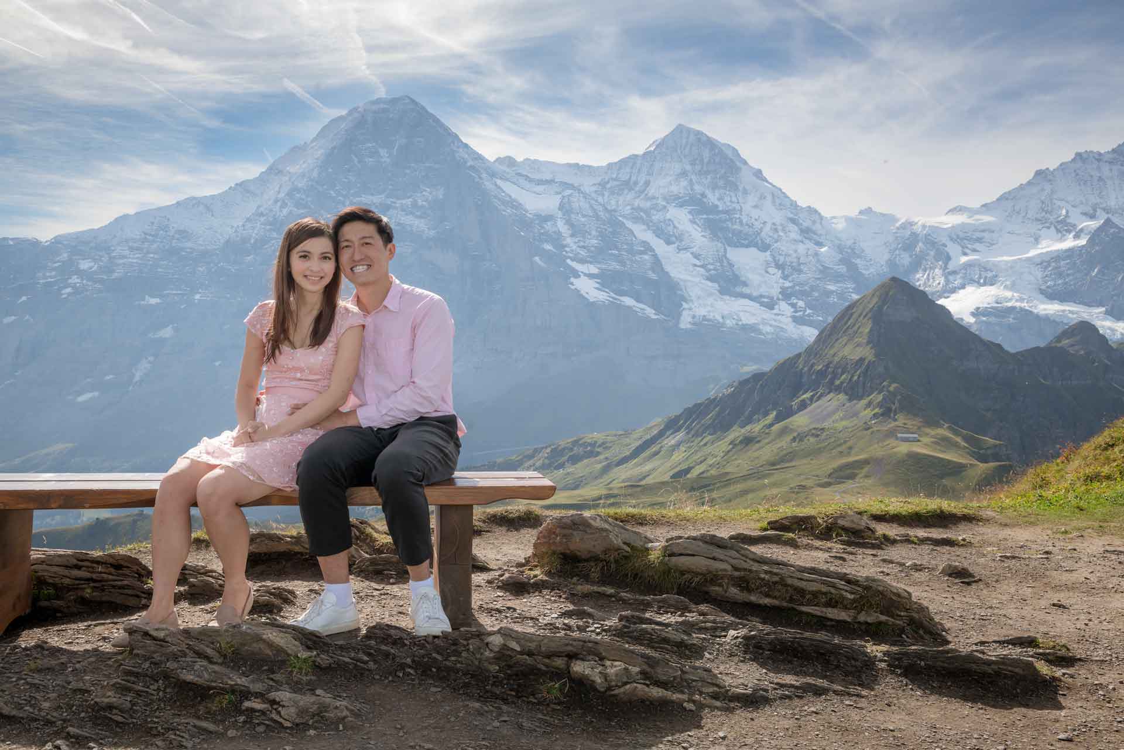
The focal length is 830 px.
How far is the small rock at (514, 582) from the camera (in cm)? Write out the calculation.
Opposite edges: (498, 580), (530, 586)
True size ≈ 33.6 cm
Size in the image = √((530 - 498)² + (586 - 580)²) = 33 px
Depth = focal length · true size / size in the image = 830 · 33.6 / 33 = 845.1 cm
